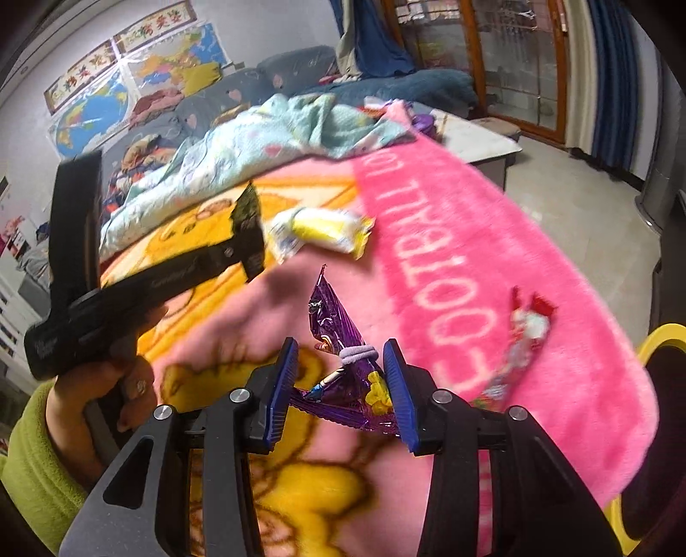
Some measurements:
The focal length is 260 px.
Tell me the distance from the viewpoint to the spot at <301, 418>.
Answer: 6.0 in
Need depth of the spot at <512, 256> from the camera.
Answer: 7.4 in
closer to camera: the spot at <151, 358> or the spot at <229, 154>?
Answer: the spot at <151, 358>
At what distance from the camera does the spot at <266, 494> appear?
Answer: 4.7 in
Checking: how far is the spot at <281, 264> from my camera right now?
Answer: 10.0 in
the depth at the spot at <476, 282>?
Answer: 7.2 in
